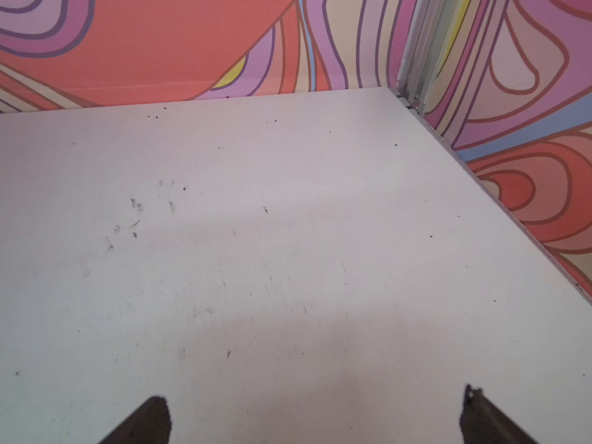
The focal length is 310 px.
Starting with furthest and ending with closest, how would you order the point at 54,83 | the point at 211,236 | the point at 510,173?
the point at 54,83, the point at 510,173, the point at 211,236

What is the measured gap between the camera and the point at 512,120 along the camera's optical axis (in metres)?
0.324

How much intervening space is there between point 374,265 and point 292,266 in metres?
0.060

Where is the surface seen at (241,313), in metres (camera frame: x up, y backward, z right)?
(-0.054, -0.195, -0.034)

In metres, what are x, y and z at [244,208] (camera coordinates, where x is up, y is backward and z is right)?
(0.010, -0.256, -0.041)

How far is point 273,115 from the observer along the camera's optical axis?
354 mm

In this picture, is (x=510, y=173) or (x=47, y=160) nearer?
(x=47, y=160)

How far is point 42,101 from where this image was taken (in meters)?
0.365

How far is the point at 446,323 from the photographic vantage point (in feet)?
0.643

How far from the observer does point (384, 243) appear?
0.240 metres

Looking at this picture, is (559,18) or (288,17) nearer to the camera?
(559,18)

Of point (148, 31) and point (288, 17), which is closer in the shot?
point (148, 31)

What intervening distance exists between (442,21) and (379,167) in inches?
9.13

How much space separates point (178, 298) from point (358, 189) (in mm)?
168

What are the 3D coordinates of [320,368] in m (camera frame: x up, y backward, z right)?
(-0.078, -0.174, 0.014)

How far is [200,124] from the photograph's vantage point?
33.4 centimetres

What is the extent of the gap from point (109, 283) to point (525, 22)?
16.30 inches

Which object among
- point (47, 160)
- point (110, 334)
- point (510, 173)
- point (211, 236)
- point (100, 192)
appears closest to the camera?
point (110, 334)

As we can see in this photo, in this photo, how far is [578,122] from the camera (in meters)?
0.262

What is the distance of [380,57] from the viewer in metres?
0.429

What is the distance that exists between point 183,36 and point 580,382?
446mm

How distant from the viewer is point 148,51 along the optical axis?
0.361 metres

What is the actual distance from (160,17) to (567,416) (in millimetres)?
458
